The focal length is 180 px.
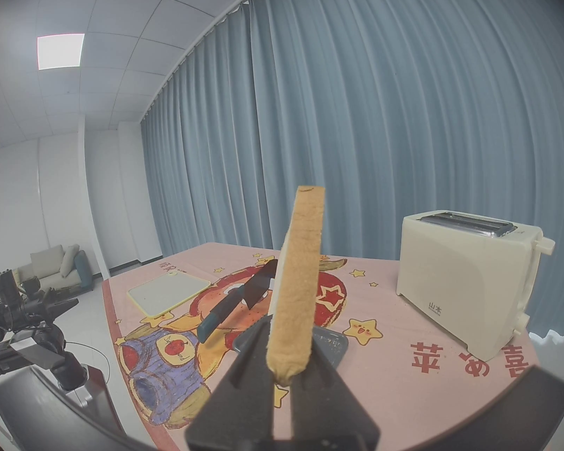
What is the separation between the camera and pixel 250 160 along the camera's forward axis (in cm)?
133.2

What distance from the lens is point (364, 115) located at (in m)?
0.840

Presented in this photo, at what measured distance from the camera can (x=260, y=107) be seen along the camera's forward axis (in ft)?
3.803

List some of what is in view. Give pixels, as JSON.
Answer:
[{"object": "bread", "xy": [297, 286]}, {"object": "toaster", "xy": [467, 279]}]

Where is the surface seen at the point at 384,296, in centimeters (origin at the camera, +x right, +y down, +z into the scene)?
(20.9, 14.6, 32.7)

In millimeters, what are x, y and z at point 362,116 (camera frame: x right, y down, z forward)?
(437, -594, 846)

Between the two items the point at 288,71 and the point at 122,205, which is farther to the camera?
the point at 122,205

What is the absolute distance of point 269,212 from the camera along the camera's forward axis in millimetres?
1299

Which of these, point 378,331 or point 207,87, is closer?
point 378,331

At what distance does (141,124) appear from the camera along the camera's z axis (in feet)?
9.313

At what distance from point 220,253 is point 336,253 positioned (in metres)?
0.706

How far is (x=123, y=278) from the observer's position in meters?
0.578

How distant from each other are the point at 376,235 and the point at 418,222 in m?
0.761

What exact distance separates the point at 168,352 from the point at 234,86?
1735mm

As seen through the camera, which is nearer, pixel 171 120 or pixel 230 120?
pixel 230 120

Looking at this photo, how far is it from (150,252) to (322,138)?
3777mm

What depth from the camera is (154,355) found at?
0.762 feet

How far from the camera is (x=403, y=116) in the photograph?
2.439 ft
